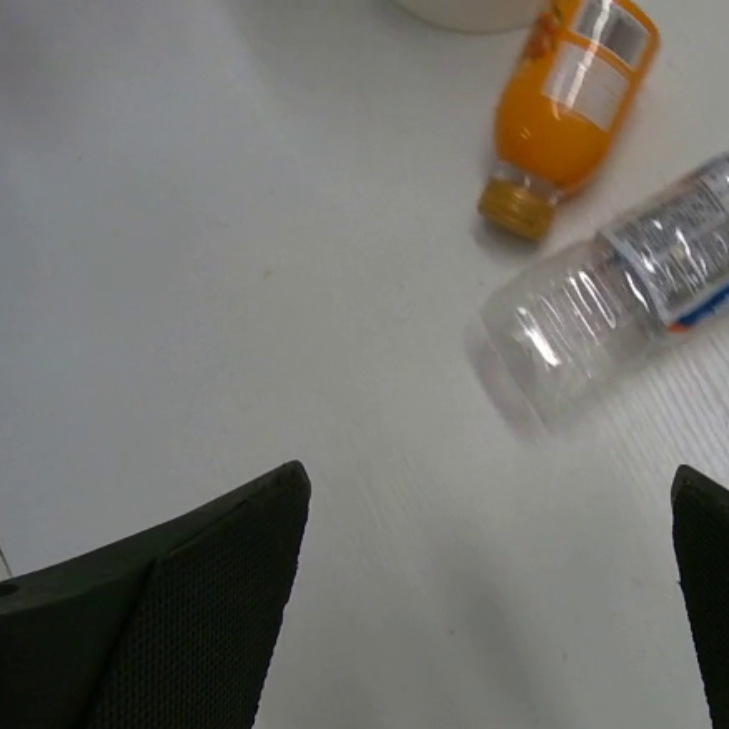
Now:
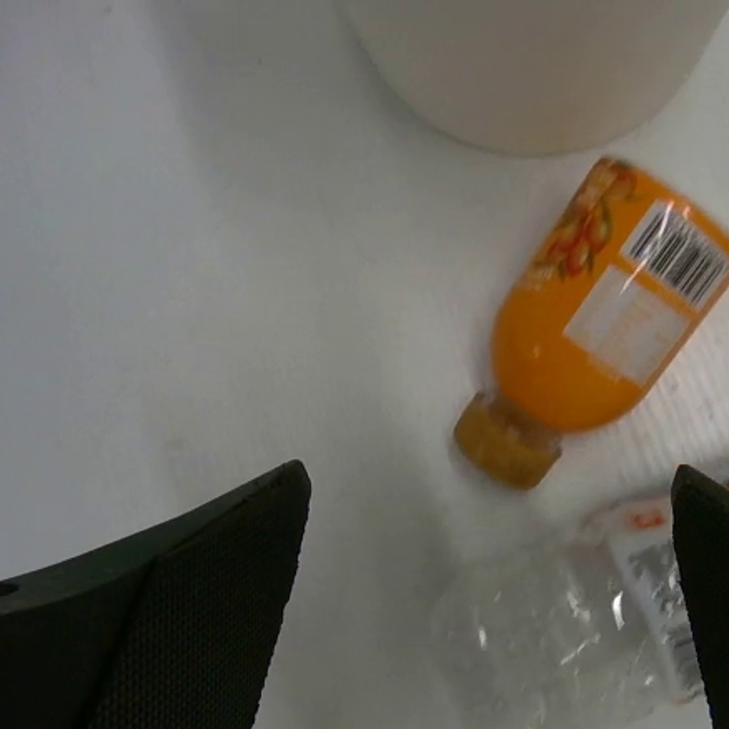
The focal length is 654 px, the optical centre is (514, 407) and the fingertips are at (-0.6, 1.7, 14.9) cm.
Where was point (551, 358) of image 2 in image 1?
[538, 134]
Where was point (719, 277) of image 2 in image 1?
[642, 43]
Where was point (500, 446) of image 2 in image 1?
[513, 198]
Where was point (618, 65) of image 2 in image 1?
out of view
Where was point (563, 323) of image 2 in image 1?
[540, 87]
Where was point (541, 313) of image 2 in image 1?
[526, 91]
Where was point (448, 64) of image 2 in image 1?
out of view
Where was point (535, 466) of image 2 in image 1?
[541, 215]
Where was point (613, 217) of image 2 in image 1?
[561, 10]
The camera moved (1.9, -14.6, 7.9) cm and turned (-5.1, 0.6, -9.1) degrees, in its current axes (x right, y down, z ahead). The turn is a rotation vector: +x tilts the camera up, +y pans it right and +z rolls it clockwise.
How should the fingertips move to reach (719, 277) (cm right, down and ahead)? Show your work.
In image 1: (642, 43)
Lens distortion: small
With the camera's turn undone = (642, 43) rotated by (5.1, -0.6, 9.1) degrees = (705, -10)
Disparity in y = -10 - 277 = -287 px
Pixels from centre = -10 - 407 = -417 px
Depth = (focal length * move down - pixels from centre * move ahead) / disparity = (654 * (-14.6) - (-417) * 7.9) / (-287) = (-9548.4 - (-3294.3)) / (-287) = -6254.1 / (-287) = 21.8 cm
Right of the camera = (x - centre x) * depth / focal length = (719 - 514) * 21.8 / 654 = 6.8 cm
Down from the camera = (y - centre y) * depth / focal length = (277 - 407) * 21.8 / 654 = -4.3 cm
From the fingertips = (right, down, depth) - fingertips = (6.8, -4.3, 21.8) - (-0.6, 1.7, 14.9) = (7.4, -6.0, 6.9) cm
Would closing now pinch that exact spot? no
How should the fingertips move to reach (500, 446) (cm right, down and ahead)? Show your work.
In image 1: (513, 198)
Lens distortion: small
With the camera's turn undone = (513, 198) rotated by (5.1, -0.6, 9.1) degrees = (545, 134)
Disparity in y = 134 - 446 = -312 px
Pixels from centre = 134 - 407 = -273 px
Depth = (focal length * move down - pixels from centre * move ahead) / disparity = (654 * (-14.6) - (-273) * 7.9) / (-312) = (-9548.4 - (-2156.7)) / (-312) = -7391.7 / (-312) = 23.7 cm
Right of the camera = (x - centre x) * depth / focal length = (500 - 514) * 23.7 / 654 = -0.5 cm
Down from the camera = (y - centre y) * depth / focal length = (446 - 407) * 23.7 / 654 = 1.4 cm
From the fingertips = (right, down, depth) - fingertips = (-0.5, 1.4, 23.7) - (-0.6, 1.7, 14.9) = (0.1, -0.3, 8.8) cm
Would closing now pinch that exact spot? no
